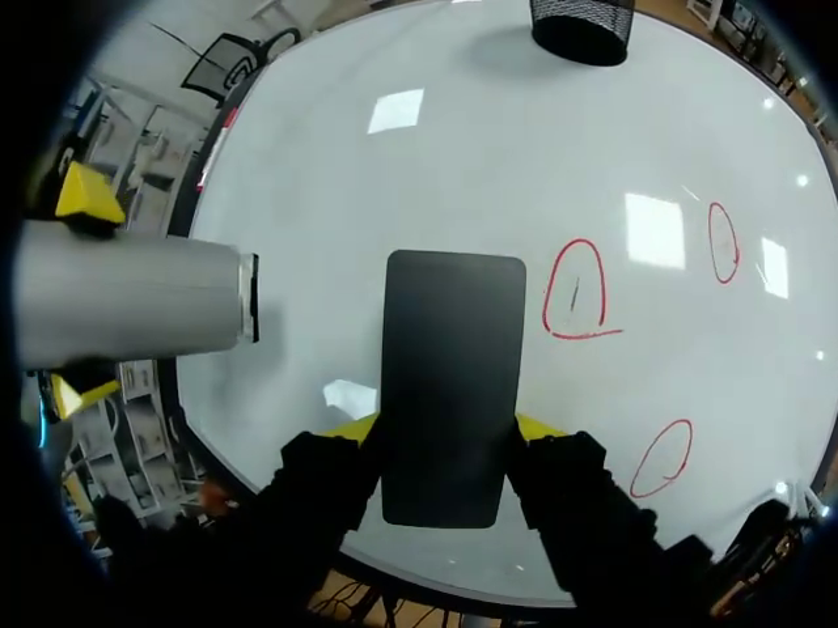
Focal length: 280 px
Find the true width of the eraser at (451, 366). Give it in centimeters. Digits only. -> 4.4
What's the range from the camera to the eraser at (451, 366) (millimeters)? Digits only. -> 86
